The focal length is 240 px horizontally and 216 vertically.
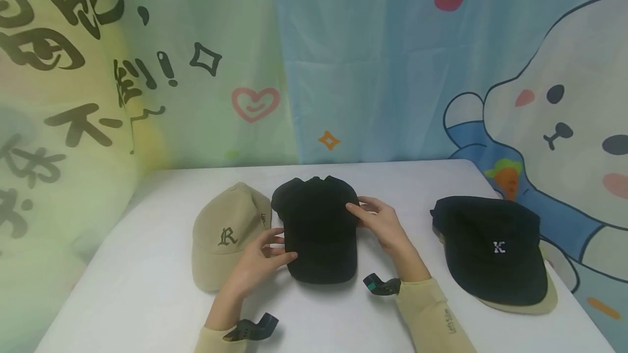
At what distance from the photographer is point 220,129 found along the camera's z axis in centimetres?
67.0

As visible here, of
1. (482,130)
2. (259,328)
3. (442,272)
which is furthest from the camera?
(482,130)

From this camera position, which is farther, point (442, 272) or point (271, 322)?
point (442, 272)

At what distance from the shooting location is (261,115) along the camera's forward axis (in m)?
0.64

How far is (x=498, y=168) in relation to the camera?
0.66 m

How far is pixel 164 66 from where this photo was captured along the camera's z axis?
0.52 metres

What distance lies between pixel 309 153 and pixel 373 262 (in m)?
0.37

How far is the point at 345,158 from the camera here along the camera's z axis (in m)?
0.72

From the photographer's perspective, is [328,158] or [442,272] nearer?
[442,272]

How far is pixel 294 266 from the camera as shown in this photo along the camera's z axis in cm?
46.7

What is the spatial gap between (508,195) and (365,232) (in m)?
0.43

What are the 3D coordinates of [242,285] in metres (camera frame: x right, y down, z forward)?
(-0.100, 0.191, 0.382)

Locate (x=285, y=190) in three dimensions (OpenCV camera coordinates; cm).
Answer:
(-4.4, 3.4, 54.1)

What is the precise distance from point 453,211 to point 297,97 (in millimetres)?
460

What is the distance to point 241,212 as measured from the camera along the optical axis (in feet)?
1.73

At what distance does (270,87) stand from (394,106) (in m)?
0.31

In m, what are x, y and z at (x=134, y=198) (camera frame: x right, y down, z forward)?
(-0.459, 0.065, 0.651)

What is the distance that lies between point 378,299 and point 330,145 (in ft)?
1.40

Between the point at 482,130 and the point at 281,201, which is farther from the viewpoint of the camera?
the point at 482,130

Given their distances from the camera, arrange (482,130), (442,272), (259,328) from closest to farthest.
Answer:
(259,328) < (442,272) < (482,130)

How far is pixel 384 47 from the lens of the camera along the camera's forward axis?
0.48 metres

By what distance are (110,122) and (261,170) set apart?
15.41 inches

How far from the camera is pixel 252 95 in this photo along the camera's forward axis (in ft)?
1.90
